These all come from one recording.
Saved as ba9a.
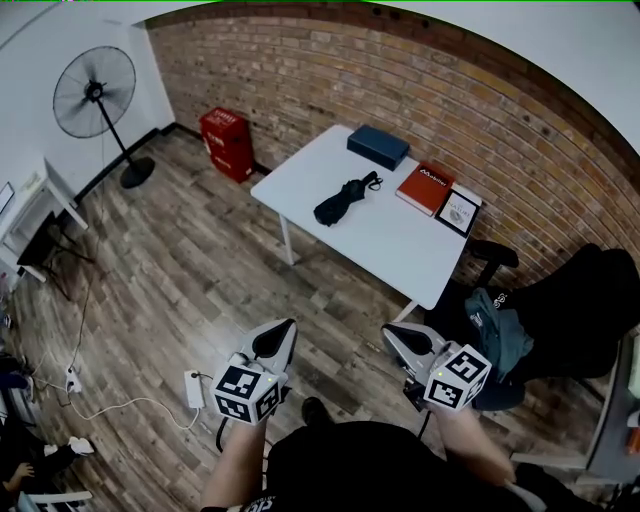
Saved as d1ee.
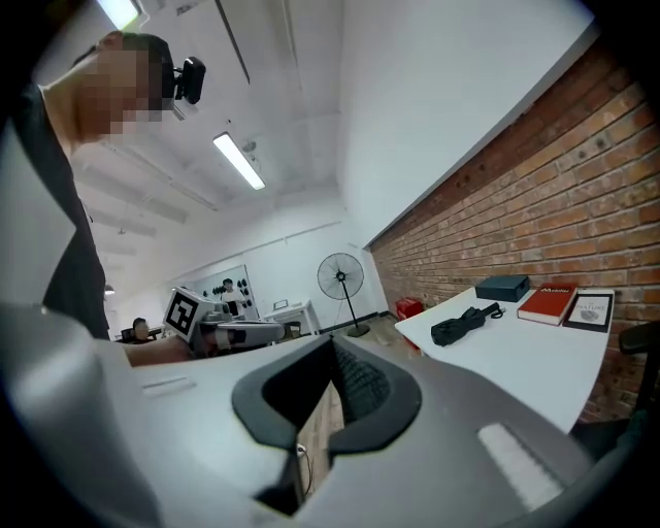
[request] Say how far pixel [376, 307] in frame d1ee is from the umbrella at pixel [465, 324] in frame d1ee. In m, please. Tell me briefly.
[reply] Straight line: 2.72 meters.
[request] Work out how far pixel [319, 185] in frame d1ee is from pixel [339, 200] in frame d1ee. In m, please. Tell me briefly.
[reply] Looks like 0.61 meters.
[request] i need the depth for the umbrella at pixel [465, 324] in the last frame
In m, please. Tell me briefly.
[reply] Maybe 0.45 meters.
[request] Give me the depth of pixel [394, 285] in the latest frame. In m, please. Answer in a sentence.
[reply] I'd say 2.32 meters.
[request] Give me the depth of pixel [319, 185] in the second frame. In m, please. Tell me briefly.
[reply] 3.30 meters.
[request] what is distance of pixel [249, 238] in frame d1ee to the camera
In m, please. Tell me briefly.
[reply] Somewhere near 3.27 meters.
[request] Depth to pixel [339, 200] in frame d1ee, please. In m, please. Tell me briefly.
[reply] Estimated at 3.27 meters.
